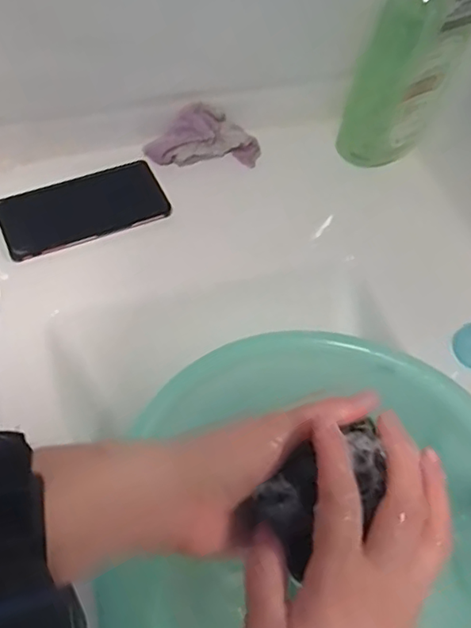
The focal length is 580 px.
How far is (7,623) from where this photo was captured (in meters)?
0.24

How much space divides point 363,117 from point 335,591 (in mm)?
526

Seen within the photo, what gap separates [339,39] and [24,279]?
0.43 m

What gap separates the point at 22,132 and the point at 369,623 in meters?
0.55

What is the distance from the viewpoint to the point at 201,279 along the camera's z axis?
59.6 centimetres

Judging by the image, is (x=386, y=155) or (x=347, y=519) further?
(x=386, y=155)

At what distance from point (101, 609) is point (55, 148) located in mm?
458

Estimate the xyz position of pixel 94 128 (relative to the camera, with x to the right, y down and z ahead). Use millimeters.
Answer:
(-155, -202, 620)

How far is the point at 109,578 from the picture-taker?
0.45 m

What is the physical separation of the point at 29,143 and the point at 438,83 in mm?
432

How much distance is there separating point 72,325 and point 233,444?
0.30 m

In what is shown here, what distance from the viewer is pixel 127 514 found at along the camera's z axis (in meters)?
0.29

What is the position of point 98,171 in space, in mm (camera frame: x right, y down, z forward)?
(-150, -155, 618)

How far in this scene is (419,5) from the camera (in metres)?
0.56

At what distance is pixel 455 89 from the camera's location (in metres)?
0.60

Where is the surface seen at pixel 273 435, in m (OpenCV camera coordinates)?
(0.019, 0.065, 0.308)

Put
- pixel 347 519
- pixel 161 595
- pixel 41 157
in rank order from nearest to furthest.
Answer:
pixel 347 519 < pixel 161 595 < pixel 41 157

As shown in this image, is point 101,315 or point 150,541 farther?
point 101,315

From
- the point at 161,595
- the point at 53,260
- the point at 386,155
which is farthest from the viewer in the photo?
the point at 386,155

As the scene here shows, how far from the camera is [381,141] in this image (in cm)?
66.2

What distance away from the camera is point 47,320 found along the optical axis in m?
0.54

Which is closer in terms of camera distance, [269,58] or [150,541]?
[150,541]

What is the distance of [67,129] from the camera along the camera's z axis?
0.61 meters
